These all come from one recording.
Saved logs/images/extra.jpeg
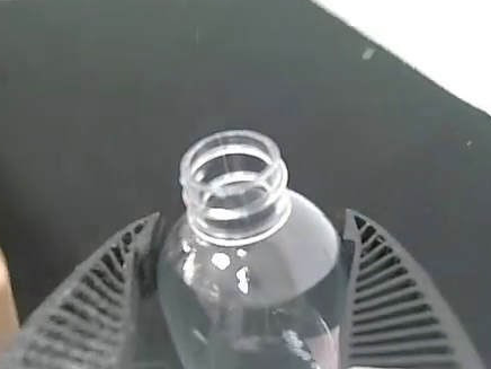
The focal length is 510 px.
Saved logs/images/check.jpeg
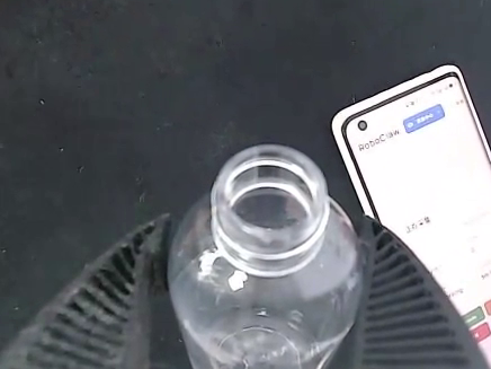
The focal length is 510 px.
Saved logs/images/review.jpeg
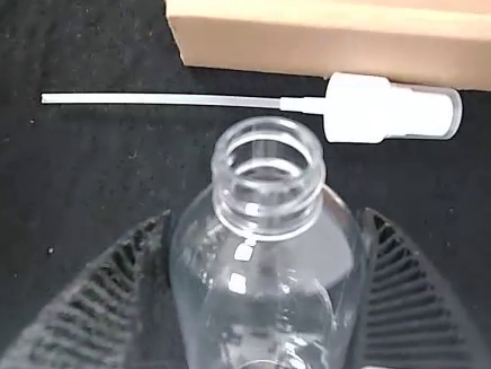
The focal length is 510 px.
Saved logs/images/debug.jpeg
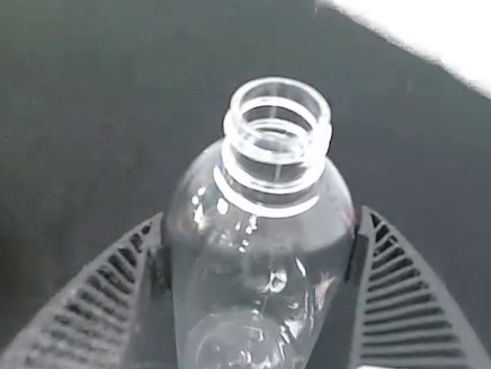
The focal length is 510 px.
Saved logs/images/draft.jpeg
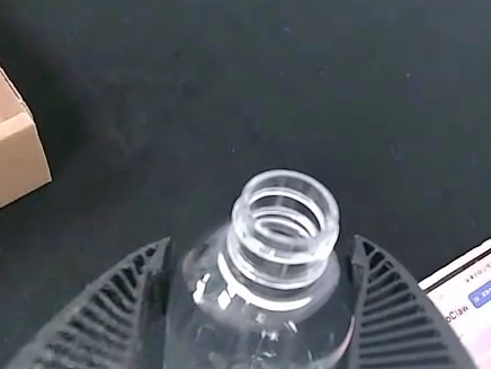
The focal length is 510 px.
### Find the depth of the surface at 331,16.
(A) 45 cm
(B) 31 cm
(B) 31 cm

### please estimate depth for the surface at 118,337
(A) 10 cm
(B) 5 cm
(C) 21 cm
(A) 10 cm

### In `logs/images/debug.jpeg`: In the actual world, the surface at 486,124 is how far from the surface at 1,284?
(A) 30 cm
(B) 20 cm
(A) 30 cm

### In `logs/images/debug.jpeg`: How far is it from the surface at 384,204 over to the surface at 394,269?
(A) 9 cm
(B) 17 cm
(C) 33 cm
(B) 17 cm

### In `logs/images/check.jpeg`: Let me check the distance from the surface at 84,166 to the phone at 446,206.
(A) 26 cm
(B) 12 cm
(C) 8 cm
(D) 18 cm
(D) 18 cm

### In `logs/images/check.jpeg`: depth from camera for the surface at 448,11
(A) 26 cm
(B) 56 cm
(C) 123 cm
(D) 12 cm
(A) 26 cm

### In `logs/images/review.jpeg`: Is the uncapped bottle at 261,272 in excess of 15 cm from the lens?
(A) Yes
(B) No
(B) No

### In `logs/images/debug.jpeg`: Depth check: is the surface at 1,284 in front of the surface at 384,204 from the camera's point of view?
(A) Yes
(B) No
(A) Yes

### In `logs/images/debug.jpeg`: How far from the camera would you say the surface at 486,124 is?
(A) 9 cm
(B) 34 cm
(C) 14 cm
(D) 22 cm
(B) 34 cm

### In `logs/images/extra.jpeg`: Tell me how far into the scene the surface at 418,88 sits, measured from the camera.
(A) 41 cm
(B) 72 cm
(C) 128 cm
(A) 41 cm

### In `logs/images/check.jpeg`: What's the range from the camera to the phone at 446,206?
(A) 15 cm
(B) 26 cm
(B) 26 cm

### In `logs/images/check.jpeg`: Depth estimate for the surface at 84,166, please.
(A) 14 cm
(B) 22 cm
(B) 22 cm

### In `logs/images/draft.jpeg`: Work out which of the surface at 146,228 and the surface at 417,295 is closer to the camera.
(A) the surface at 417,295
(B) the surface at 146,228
(A) the surface at 417,295

